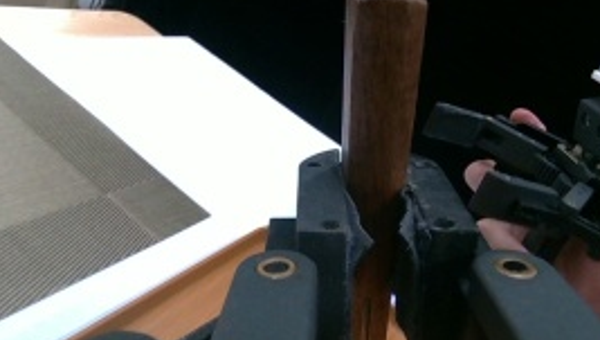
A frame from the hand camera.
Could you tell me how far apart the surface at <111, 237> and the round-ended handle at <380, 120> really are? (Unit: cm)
Roughly 25.2 cm in a straight line.
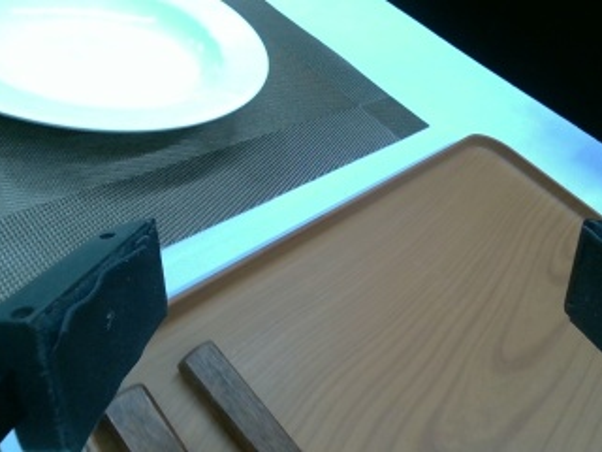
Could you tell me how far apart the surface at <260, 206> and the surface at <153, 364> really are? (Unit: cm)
Roughly 11.0 cm in a straight line.
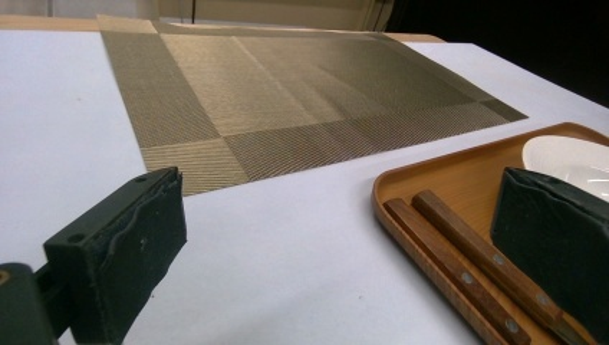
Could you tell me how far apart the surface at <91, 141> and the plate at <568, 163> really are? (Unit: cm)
Roughly 37.0 cm in a straight line.
